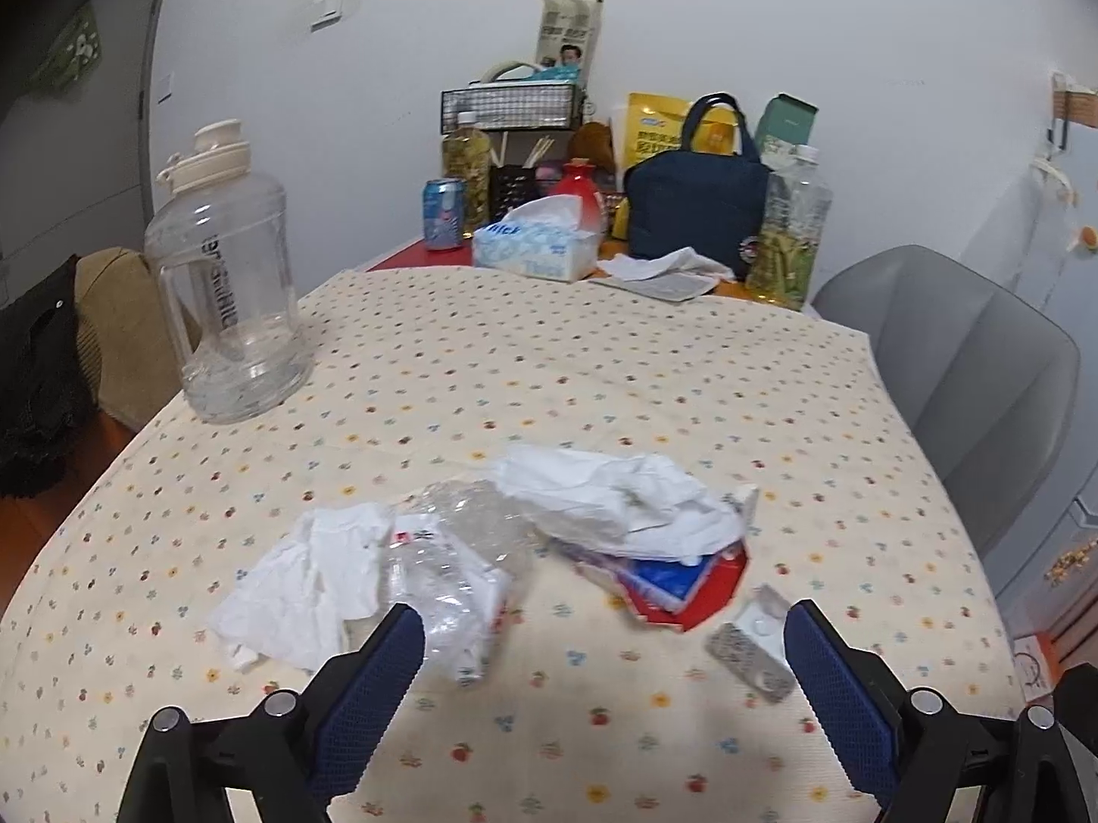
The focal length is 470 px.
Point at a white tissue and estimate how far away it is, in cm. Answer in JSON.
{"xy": [624, 507], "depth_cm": 19.1}
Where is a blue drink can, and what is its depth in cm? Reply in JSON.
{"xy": [443, 193], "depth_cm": 56.2}
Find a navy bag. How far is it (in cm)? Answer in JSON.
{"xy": [704, 203], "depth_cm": 56.0}
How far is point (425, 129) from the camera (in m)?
0.75
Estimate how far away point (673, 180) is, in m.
0.55
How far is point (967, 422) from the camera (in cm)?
51.4
